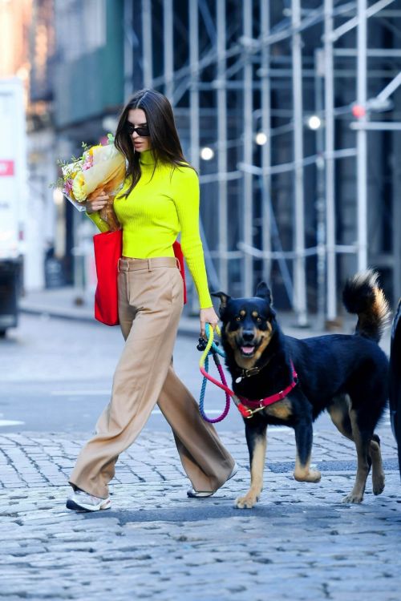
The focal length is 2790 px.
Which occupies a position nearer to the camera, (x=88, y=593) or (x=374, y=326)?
(x=88, y=593)

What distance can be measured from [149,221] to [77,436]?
612cm

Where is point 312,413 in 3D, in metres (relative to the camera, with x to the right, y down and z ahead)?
(0.54, 0.54, 13.37)

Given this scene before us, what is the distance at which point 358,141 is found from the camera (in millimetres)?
35844

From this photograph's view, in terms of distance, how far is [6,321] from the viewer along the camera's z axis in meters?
41.5

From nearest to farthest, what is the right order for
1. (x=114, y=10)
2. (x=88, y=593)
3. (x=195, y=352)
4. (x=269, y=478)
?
(x=88, y=593)
(x=269, y=478)
(x=195, y=352)
(x=114, y=10)

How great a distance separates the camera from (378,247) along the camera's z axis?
4609cm

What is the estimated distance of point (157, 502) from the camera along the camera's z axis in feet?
44.2

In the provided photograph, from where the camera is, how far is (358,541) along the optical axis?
1138 cm

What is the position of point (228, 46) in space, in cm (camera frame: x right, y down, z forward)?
(52, -465, 5091)

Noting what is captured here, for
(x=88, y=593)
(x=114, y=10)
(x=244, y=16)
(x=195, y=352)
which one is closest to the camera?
(x=88, y=593)

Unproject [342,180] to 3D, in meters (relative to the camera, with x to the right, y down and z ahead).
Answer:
(2.40, -2.03, 47.16)

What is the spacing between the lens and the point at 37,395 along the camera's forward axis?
25.2m

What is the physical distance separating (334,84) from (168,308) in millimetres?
33454

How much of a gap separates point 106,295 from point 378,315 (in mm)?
1529

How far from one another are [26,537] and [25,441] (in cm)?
651

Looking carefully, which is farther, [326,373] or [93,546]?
[326,373]

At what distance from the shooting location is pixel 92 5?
6681 cm

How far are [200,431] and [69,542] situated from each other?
220 cm

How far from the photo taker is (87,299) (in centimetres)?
6319

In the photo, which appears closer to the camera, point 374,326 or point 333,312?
point 374,326

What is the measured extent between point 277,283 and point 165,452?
3016cm

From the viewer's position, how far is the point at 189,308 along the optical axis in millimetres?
49562
